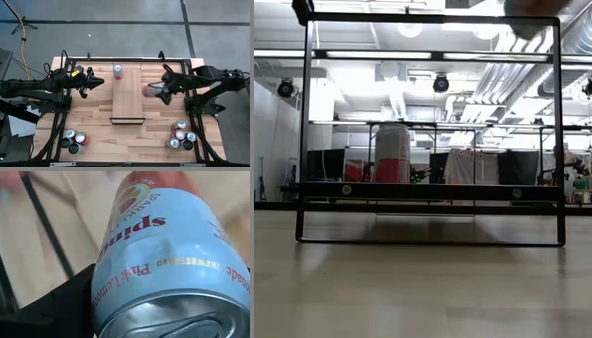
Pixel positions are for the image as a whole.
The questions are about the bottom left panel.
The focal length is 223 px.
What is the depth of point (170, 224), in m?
0.083
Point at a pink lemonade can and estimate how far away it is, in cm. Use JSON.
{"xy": [173, 269], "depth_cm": 6.9}
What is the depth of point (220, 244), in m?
0.081
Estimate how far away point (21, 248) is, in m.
0.508
